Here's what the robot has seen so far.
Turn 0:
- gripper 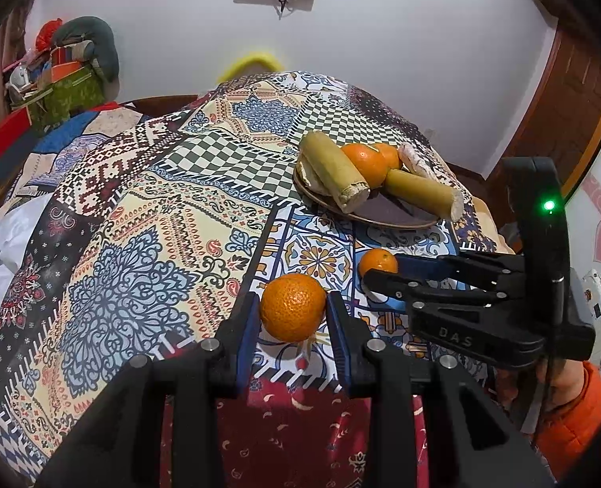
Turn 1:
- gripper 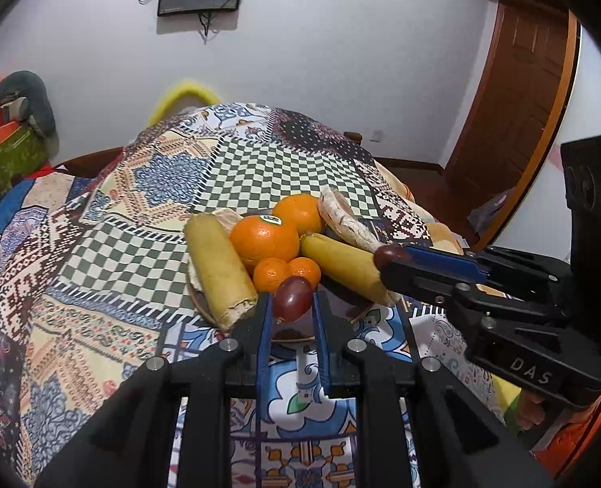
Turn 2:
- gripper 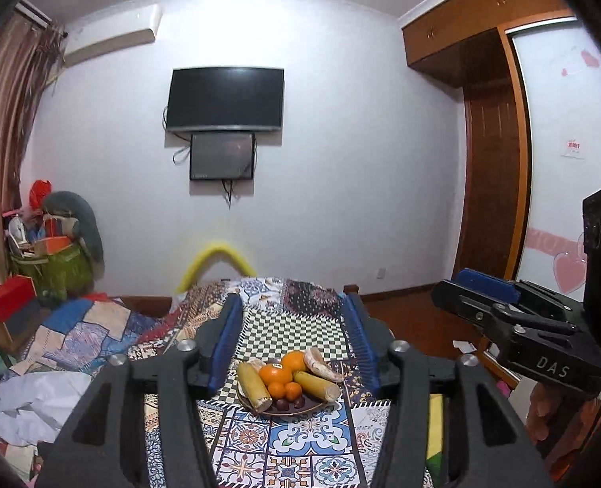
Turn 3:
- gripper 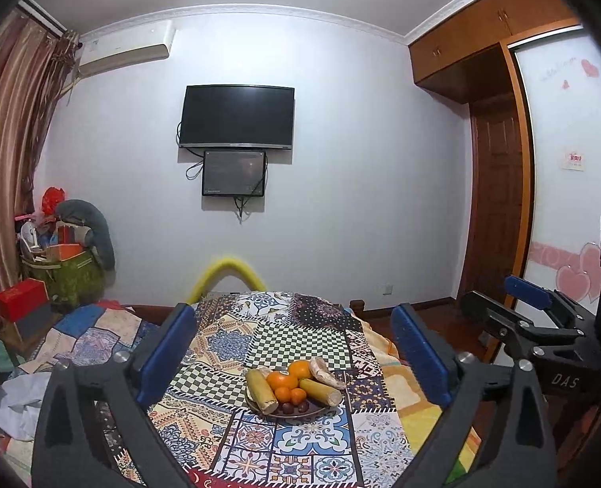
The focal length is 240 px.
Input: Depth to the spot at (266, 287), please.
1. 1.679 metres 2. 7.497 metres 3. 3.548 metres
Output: 1.
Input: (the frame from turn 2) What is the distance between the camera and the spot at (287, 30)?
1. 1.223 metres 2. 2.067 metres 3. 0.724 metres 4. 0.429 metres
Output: 1.
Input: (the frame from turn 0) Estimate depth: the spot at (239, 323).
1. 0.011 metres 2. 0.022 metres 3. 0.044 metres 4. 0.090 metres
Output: 4.
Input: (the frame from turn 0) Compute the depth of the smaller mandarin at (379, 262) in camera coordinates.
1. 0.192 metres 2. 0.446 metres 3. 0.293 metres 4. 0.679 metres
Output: 1.
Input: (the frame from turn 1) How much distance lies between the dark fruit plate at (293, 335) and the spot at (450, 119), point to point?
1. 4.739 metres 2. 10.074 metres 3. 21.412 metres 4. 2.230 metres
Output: 4.
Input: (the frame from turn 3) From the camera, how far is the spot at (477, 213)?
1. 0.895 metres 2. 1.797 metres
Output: 2.
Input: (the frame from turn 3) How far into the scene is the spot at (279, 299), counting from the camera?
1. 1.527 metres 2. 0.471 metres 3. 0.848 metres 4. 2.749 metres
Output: 3.
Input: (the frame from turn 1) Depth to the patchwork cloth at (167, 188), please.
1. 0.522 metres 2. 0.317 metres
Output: 2.
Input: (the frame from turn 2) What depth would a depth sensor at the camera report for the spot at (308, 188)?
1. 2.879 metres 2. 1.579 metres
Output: 2.
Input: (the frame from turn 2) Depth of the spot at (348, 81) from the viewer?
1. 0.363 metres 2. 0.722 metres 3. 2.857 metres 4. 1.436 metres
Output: 4.
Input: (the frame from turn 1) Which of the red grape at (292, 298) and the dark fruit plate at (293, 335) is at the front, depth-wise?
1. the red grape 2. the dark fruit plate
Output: 1.
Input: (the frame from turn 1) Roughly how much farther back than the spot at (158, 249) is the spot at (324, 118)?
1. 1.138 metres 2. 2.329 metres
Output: 1.
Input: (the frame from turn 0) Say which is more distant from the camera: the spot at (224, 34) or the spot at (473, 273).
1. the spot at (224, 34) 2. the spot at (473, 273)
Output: 1.
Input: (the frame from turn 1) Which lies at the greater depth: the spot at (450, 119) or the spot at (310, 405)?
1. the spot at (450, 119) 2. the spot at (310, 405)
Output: 1.
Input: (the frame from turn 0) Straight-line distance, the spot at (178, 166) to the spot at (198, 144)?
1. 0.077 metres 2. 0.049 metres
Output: 2.
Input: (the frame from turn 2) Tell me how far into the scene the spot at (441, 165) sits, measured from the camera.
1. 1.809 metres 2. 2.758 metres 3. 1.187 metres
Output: 1.
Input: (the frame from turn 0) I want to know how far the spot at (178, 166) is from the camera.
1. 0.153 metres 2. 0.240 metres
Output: 2.
